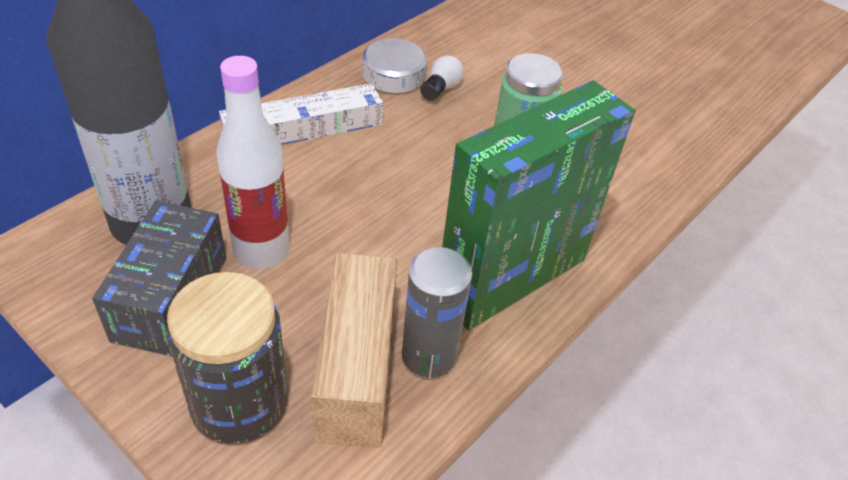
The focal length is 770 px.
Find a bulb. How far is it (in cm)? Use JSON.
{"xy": [442, 77], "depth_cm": 100.1}
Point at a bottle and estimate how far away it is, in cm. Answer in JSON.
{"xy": [251, 171], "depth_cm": 70.5}
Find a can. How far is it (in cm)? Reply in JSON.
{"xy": [394, 65], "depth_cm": 100.6}
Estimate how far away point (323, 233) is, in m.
0.846
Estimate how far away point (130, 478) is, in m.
1.377
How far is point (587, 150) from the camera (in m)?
0.684
